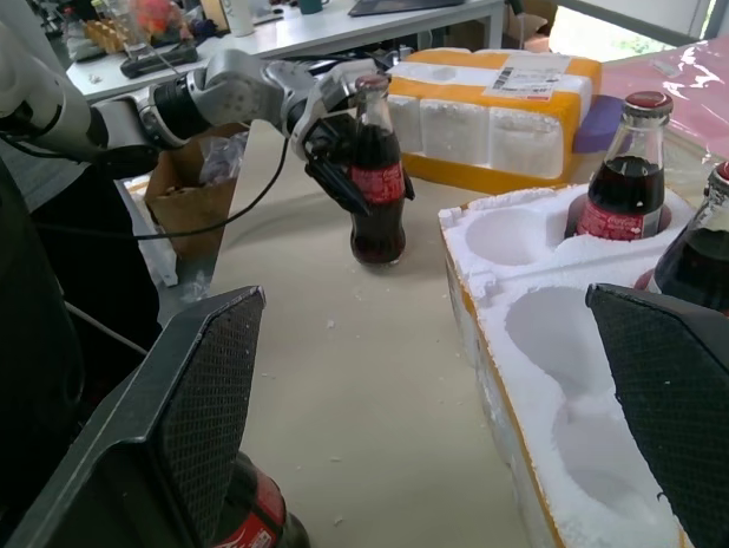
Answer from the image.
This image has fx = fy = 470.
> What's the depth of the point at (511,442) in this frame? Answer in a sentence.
The estimated depth of the point at (511,442) from the camera is 255 mm.
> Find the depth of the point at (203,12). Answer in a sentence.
The depth at the point at (203,12) is 1433 mm.
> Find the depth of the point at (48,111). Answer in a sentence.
The depth of the point at (48,111) is 378 mm.
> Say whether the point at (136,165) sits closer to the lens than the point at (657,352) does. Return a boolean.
false
